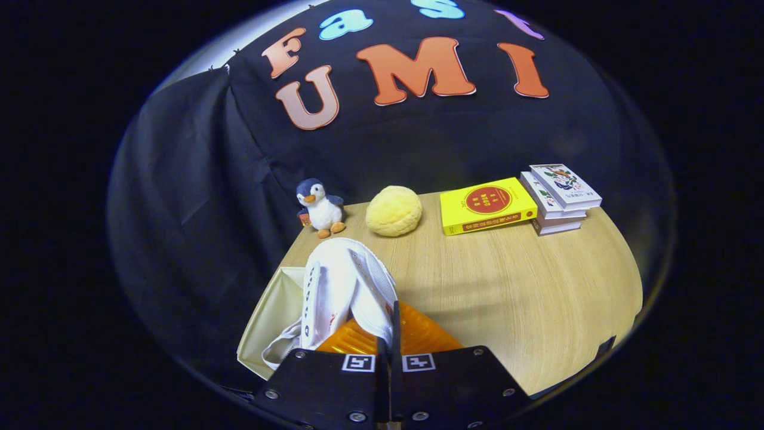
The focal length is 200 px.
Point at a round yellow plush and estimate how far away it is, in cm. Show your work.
Pixel: (394, 211)
Edge pixels: (366, 211), (422, 211)
Size in pixels = 422 - 366 = 56 px
Physical size: about 15.9 cm
Distance from the camera = focal length * physical size / size in pixels = 200 * 15.9 / 56 = 56.8 cm
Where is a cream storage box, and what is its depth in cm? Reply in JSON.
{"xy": [268, 316], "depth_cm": 28.9}
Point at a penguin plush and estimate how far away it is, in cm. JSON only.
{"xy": [319, 207], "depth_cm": 64.4}
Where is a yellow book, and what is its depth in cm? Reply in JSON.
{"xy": [486, 205], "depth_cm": 50.1}
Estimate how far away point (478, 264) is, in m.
0.419
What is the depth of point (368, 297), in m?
0.118
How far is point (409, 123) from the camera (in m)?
0.625
